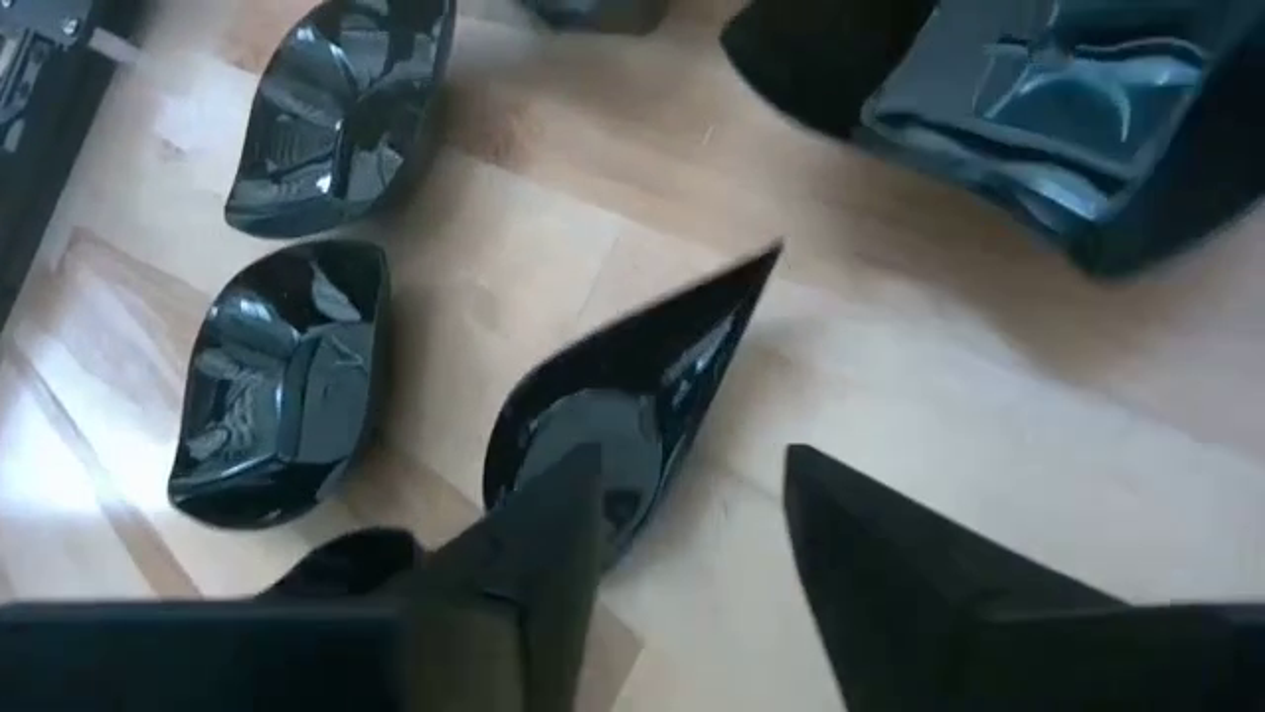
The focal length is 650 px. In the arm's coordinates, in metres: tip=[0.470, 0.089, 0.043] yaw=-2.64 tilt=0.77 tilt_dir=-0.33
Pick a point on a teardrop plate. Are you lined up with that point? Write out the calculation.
Teardrop plate: at (613, 406)
Going straight down, the gripper lands at: (768, 467)
Offset right in the image ≈ -0.024 m
Offset up in the image ≈ 0.012 m
Image right, in the arm's axes = (cos(yaw), sin(yaw)) = (cos(-2.64), sin(-2.64)) = (-0.877, -0.481)
Image up, in the arm's axes = (-sin(yaw), cos(yaw)) = (0.481, -0.877)
Move = offset right · image right + offset up · image up = -0.024 · (-0.877, -0.481) + 0.012 · (0.481, -0.877) = (0.027, 0.001) m
Goal = tip + move = (0.470, 0.089) + (0.027, 0.001) = (0.497, 0.090) m
Distance to move = √(0.027² + 0.001²) = 0.027 m
Lined up (within 0.02 m)? 0.027 ≥ 0.02, so no
